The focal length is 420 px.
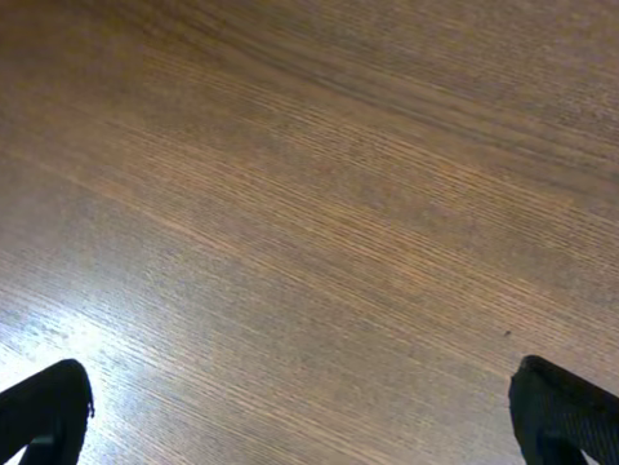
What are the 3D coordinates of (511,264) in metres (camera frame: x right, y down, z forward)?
(0.105, 0.016, 0.217)

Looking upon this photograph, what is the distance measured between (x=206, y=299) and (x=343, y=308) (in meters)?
0.078

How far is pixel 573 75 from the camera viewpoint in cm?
21.9

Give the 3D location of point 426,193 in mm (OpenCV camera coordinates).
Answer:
(63, -21, 226)

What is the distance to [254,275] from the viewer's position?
9.32 inches

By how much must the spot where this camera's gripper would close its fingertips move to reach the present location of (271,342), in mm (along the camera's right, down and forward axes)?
(-20, 27, 137)

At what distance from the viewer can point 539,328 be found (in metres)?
0.212

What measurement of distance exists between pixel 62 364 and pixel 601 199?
0.793 feet

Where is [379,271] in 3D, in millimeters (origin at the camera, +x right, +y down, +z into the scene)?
(38, 21, 227)

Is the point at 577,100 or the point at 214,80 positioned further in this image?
the point at 214,80

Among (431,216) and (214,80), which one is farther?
(214,80)

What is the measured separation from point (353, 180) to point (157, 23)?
0.158 metres

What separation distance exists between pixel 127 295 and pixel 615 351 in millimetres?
265

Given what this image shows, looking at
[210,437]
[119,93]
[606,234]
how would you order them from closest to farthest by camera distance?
1. [606,234]
2. [210,437]
3. [119,93]

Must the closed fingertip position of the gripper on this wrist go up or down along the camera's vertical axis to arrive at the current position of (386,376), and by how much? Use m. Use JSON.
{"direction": "down", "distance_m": 0.042}

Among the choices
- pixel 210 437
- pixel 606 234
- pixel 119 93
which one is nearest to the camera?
pixel 606 234

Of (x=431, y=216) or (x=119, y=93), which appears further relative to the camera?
(x=119, y=93)

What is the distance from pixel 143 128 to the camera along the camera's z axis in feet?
0.835

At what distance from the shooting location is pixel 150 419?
23.9 cm

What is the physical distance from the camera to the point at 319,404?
22.6 cm

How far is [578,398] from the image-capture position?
75 mm

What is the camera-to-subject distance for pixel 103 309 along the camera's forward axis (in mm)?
249

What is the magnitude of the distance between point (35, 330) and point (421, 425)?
9.17 inches

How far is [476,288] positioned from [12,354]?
0.277 m

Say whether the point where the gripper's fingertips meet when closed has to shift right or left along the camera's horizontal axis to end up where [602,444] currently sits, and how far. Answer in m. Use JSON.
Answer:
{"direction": "right", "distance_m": 0.050}

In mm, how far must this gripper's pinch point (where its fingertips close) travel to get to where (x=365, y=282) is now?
136

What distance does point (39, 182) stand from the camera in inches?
10.33
